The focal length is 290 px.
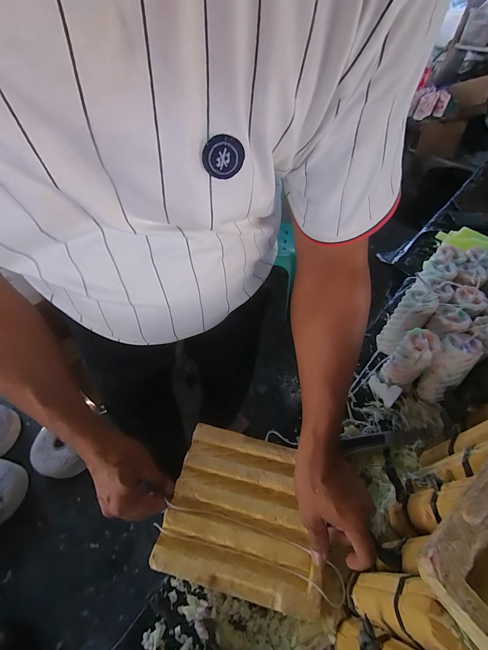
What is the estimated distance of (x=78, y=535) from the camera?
3.385 ft

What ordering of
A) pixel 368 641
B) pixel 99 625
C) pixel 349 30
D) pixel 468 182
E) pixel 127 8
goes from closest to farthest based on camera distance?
pixel 127 8 → pixel 349 30 → pixel 368 641 → pixel 99 625 → pixel 468 182

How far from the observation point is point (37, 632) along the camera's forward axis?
88.7 centimetres

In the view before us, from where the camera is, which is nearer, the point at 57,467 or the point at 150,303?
the point at 150,303

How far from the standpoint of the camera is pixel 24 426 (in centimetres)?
123.8

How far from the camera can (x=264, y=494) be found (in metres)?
0.416

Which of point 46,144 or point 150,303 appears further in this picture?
point 150,303

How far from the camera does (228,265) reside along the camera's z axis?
0.306 m

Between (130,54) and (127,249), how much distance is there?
5.41 inches

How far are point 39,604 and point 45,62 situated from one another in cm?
141.1

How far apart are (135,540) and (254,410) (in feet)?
2.075

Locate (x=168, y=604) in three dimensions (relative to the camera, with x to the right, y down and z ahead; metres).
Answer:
(-0.093, 0.346, 0.358)

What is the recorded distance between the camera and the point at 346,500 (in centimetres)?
33.1

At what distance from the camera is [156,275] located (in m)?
0.268

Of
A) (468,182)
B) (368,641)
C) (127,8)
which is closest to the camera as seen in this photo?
(127,8)

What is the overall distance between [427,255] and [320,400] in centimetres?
65.1

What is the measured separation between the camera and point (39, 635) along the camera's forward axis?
2.901ft

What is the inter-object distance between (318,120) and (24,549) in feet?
4.871

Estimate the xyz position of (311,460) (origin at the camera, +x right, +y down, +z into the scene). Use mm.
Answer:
(82, 165, 353)

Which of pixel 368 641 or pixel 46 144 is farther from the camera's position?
pixel 368 641

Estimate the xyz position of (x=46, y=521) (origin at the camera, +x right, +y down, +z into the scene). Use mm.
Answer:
(-722, 719, 1057)

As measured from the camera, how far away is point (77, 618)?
914 mm

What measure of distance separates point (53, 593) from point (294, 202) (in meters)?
1.376
